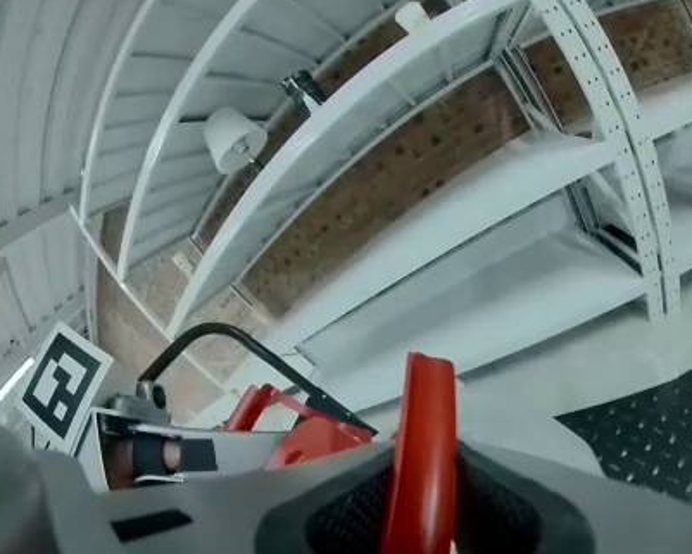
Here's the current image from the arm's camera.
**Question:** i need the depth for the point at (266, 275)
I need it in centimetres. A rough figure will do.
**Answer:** It's roughly 185 centimetres from the lens.

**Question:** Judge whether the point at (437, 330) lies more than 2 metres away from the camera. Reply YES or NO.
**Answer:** NO

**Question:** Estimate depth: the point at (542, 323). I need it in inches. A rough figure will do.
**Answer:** Depth: 26 inches.

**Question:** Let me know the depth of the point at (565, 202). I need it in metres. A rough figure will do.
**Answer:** It's about 0.91 metres away.

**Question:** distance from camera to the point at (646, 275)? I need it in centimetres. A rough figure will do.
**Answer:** I'd estimate 43 centimetres.

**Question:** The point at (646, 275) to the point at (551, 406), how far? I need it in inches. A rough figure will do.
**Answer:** About 20 inches apart.

